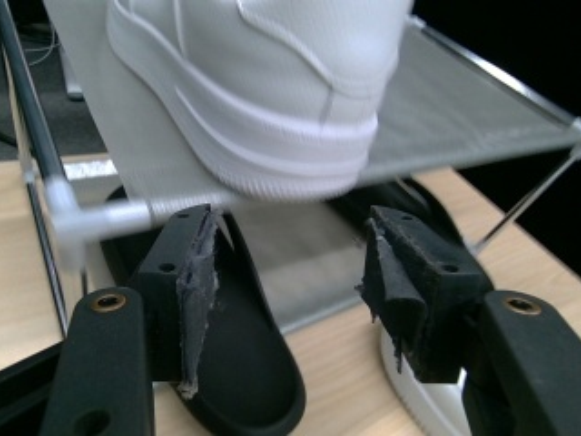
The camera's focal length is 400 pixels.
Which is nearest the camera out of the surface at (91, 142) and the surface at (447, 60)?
The surface at (447, 60) is nearer.
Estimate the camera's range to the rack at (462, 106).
Looks like 37.7cm.
